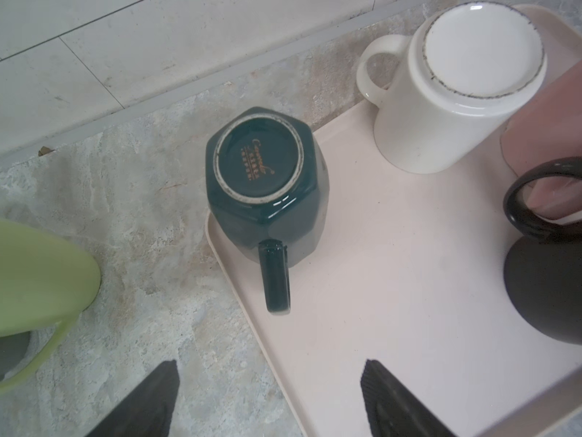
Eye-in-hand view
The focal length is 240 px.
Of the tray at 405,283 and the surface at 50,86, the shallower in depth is the tray at 405,283.
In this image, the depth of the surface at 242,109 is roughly 26.6 cm.
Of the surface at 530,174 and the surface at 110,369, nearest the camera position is the surface at 530,174.
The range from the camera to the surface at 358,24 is 29.6 cm.
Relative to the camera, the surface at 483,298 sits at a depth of 20.6 cm.
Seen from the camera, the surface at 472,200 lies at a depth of 22.6 cm.
